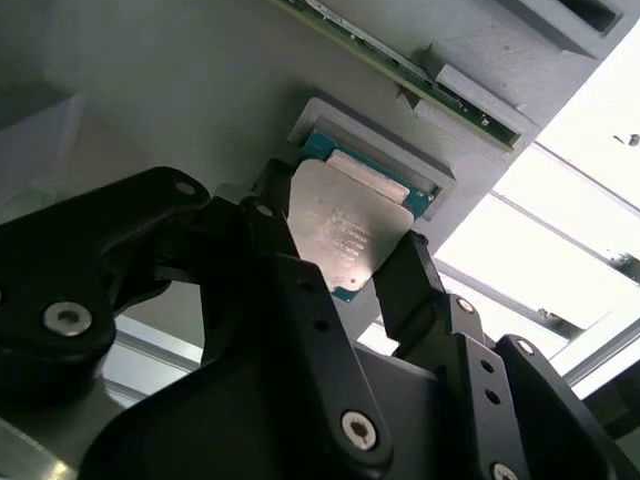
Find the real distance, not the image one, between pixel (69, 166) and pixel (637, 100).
20.4 centimeters
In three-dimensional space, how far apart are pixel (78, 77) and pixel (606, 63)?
17.6 centimeters
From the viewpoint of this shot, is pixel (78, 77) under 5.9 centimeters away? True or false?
false
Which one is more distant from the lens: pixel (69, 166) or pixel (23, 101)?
pixel (69, 166)
